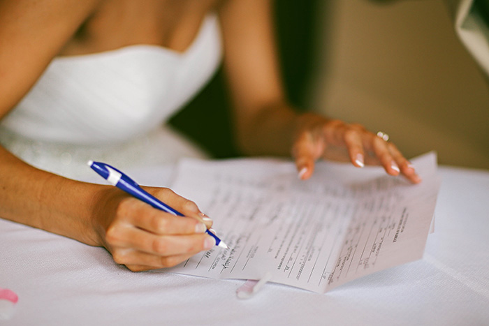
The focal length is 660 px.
Is the document seen at (x=307, y=220) nearer the camera than the blue pen seen at (x=137, y=191) is? Return a boolean.
Answer: false
I want to know how far point (x=319, y=197) is from the camera.
Answer: about 27.5 in
Depth estimate for point (x=166, y=73), please.
Answer: about 34.4 in
Which is more close to camera, point (x=112, y=35) or point (x=272, y=271)?
Answer: point (x=272, y=271)
Estimate, in the real 3D scene, the distance from the document seen at (x=307, y=220) to the blue pen seen at (x=137, y=191).
Answer: about 7.7 in
